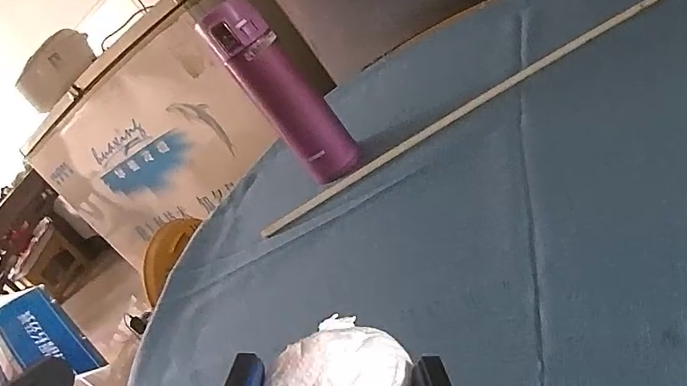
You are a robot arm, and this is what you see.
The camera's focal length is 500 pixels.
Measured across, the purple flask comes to 5.4 centimetres.
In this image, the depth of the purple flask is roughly 44.3 centimetres.
